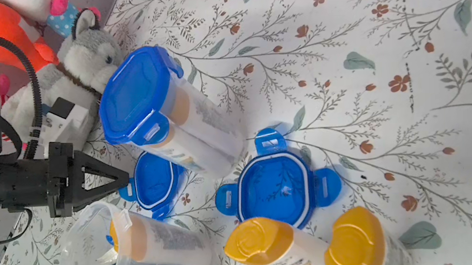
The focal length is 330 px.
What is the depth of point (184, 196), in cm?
41.0
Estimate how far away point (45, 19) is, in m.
0.645
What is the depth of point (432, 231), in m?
0.242
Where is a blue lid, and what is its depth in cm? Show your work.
Position in the image: (136, 90)
Edge pixels: (127, 142), (152, 46)
Size in pixels = √((152 − 127)² + (142 − 46)²) = 99 px
Actual size ≈ 8.3 cm
Distance from the camera = focal length × actual size ÷ size in pixels = 330 × 8.3 ÷ 99 = 27.7 cm
